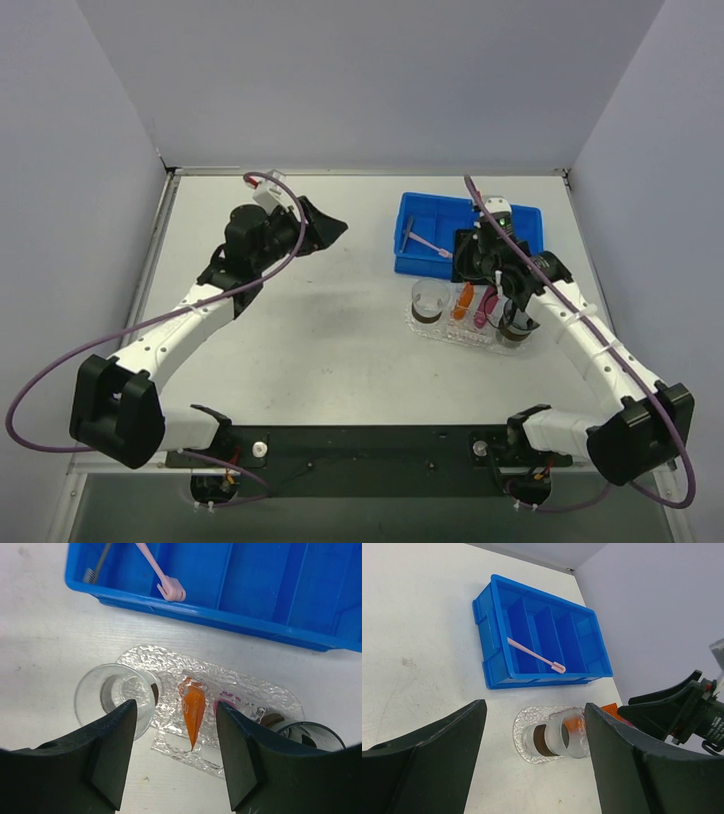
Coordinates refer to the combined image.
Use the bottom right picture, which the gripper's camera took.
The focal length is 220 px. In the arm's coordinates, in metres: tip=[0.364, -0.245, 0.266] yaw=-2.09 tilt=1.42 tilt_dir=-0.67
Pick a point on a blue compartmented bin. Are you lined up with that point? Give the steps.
Blue compartmented bin: at (489, 605)
Spot straight below the gripper: (419, 750)
Error right in the picture: about 0.038 m
Error up in the picture: about 0.251 m
Picture right, in the arm's axes = (cos(yaw), sin(yaw)) = (cos(-2.09), sin(-2.09)) = (-0.496, -0.868)
Picture up, in the arm's axes = (-sin(yaw), cos(yaw)) = (0.868, -0.496)
Move = error right * picture right + error up * picture up = 0.038 * (-0.496, -0.868) + 0.251 * (0.868, -0.496) = (0.199, -0.157) m
New position = tip + move = (0.364, -0.245) + (0.199, -0.157) = (0.563, -0.402) m
Distance to move = sqrt(0.199^2 + (-0.157)^2) = 0.253 m
Lined up (within 0.02 m)? 0.253 >= 0.02, so no
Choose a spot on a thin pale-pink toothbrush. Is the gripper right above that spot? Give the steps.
Thin pale-pink toothbrush: at (534, 655)
Spot straight below the gripper: (419, 750)
Error right in the picture: about 0.149 m
Error up in the picture: about 0.193 m
Picture right, in the arm's axes = (cos(yaw), sin(yaw)) = (cos(-2.09), sin(-2.09)) = (-0.496, -0.868)
Picture up, in the arm's axes = (-sin(yaw), cos(yaw)) = (0.868, -0.496)
Move = error right * picture right + error up * picture up = 0.149 * (-0.496, -0.868) + 0.193 * (0.868, -0.496) = (0.094, -0.225) m
New position = tip + move = (0.364, -0.245) + (0.094, -0.225) = (0.458, -0.470) m
Distance to move = sqrt(0.094^2 + (-0.225)^2) = 0.244 m
Lined up (within 0.02 m)? 0.244 >= 0.02, so no
